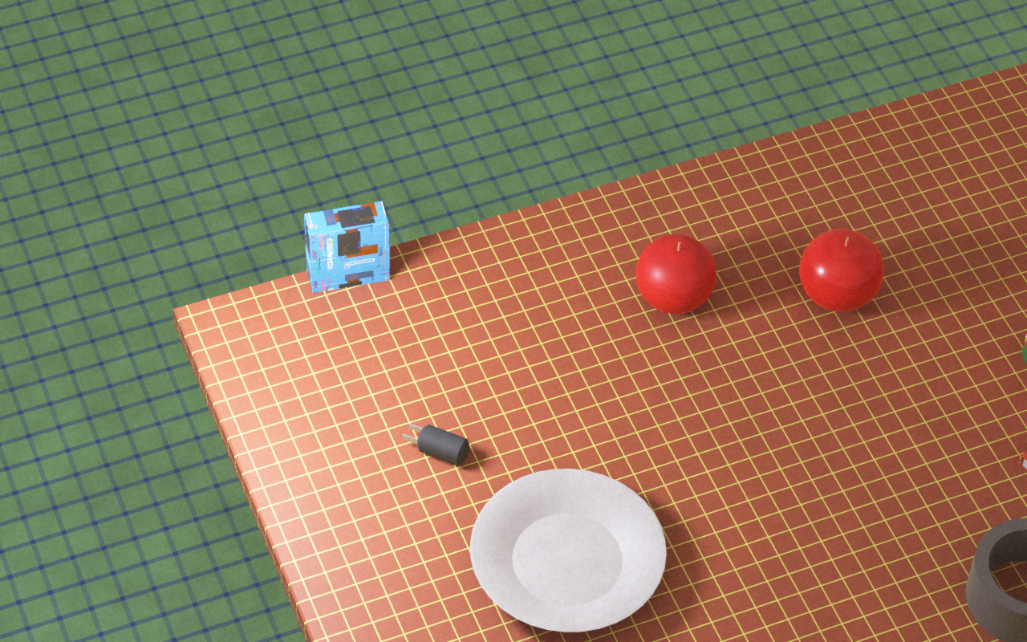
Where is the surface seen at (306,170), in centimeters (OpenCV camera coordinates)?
(-28.6, -20.8, 381.3)

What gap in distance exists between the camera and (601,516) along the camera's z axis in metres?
2.401

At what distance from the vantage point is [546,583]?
92.88 inches

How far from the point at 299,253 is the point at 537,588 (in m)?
1.433

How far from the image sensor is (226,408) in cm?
247.2

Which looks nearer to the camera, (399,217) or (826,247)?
(826,247)

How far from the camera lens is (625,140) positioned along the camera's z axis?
386.3cm

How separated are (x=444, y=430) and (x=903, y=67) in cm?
171.7

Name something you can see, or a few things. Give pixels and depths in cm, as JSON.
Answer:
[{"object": "box", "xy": [347, 246], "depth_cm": 251.8}, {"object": "plug", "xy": [440, 444], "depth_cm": 242.5}]

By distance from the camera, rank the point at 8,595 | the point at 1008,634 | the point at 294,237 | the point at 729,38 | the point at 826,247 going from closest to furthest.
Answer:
the point at 1008,634, the point at 826,247, the point at 8,595, the point at 294,237, the point at 729,38

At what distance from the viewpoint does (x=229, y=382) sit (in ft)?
8.172

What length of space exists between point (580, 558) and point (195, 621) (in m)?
1.082

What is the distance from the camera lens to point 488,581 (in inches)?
92.23

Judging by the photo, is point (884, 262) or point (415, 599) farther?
point (884, 262)

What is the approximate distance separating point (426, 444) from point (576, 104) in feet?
5.056

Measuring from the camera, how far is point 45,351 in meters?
3.603

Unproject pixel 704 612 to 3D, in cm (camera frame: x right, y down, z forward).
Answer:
(16.3, 24.9, 235.0)

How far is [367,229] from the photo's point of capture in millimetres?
2505
